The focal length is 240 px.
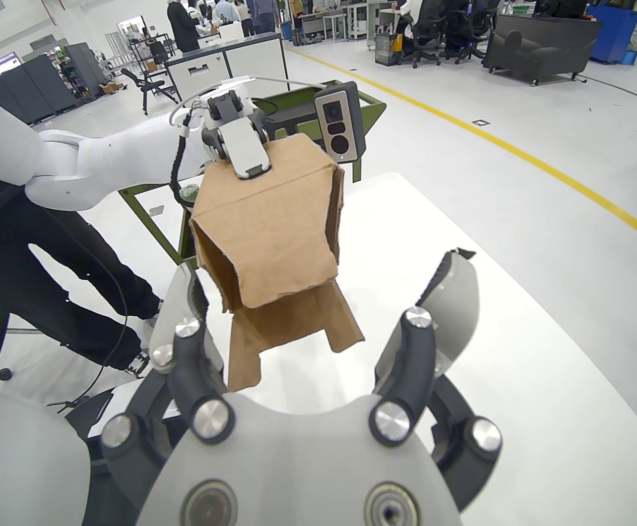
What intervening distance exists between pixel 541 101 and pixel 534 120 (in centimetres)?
53.6

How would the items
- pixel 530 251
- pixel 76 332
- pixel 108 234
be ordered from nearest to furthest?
pixel 76 332
pixel 530 251
pixel 108 234

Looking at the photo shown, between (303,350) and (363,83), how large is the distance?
3.691 meters

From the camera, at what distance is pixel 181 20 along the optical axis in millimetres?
2577

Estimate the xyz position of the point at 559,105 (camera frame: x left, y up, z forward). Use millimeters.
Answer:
(-2365, 1530, 2097)

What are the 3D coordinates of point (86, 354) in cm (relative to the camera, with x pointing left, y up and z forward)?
(82.5, -32.8, 80.6)

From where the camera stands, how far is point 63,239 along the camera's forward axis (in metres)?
0.651

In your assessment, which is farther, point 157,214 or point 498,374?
point 157,214

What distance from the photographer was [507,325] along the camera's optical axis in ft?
1.286

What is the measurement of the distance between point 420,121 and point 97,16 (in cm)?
616.6

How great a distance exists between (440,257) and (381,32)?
4838 mm

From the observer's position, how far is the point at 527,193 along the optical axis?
1.407m

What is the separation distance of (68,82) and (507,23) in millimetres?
6799

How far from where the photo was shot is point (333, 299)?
5.66 inches

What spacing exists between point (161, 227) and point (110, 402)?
4.171 ft

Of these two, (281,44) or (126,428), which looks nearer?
(126,428)

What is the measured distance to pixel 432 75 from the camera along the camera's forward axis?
297.4cm

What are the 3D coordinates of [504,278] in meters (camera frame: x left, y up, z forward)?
(-0.347, -0.029, 0.441)

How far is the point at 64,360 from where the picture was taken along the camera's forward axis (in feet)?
3.643

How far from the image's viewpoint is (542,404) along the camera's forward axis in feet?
1.043

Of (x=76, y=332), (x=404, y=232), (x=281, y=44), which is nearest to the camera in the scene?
(x=404, y=232)

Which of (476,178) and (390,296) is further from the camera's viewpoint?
(476,178)

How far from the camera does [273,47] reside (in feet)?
4.509
